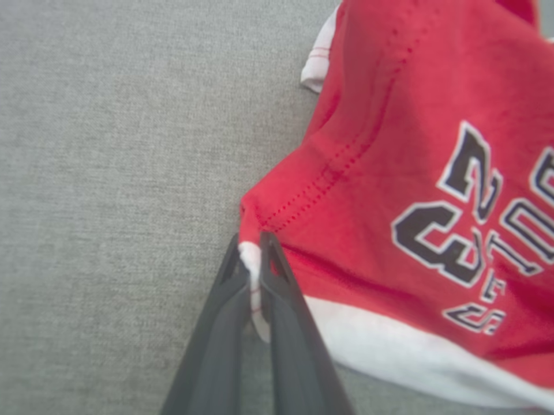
Quick one: depth of pixel x=141, y=264? Answer in a sentence. The camera is 92mm from pixel x=141, y=264.
Checking: how far is pixel x=384, y=390 from my camera right now? Tell me briefly. About 95mm from the camera.
In terms of depth, which comes first from the camera: pixel x=191, y=135 or the garment at x=438, y=173? Answer in a sentence. The garment at x=438, y=173 is in front.
depth check: pixel x=113, y=310 vs pixel x=179, y=64, which is farther
Answer in a sentence. Pixel x=179, y=64 lies farther out.
Which of pixel x=89, y=279 and pixel x=287, y=83 is at the greater distance from the camera? Answer in a sentence. The more distant is pixel x=287, y=83.
